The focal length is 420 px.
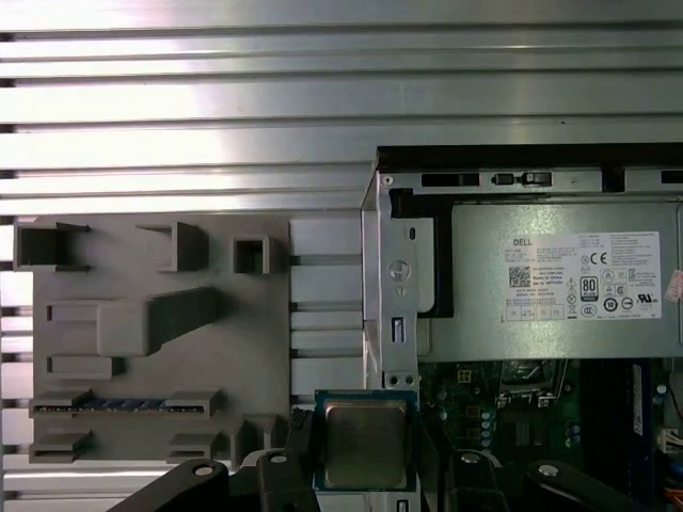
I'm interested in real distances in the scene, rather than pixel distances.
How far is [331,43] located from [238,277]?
21.7cm

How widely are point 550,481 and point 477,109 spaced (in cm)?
32.6

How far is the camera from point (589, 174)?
7.66 inches

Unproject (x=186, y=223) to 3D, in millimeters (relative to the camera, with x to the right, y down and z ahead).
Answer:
(-123, -30, 333)

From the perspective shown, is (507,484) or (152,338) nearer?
(507,484)

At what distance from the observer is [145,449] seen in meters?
0.354

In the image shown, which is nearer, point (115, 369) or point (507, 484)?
point (507, 484)

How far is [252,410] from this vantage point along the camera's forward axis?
1.167 ft

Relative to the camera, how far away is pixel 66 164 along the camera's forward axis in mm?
363

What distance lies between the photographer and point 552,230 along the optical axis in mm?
204

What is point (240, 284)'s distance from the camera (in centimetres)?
35.6

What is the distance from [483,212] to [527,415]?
0.221 meters

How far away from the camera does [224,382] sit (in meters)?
0.356

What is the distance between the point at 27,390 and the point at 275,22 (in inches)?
15.15

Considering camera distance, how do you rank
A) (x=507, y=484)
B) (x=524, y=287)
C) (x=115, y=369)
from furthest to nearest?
(x=115, y=369), (x=524, y=287), (x=507, y=484)

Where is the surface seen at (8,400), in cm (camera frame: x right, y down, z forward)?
(-29.2, 12.2, 36.4)

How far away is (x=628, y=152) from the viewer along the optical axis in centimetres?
19.2

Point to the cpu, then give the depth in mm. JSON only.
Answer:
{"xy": [365, 441], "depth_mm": 148}
